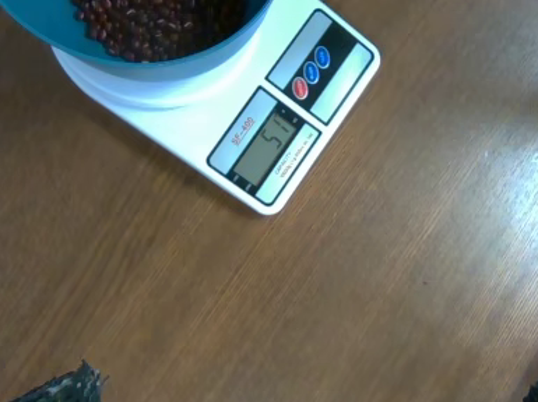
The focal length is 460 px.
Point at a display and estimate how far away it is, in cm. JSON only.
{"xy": [273, 137], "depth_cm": 32.3}
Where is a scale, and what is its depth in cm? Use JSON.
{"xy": [245, 119], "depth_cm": 31.8}
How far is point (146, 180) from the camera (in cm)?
32.8
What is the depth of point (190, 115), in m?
0.311
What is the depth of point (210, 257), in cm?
33.2
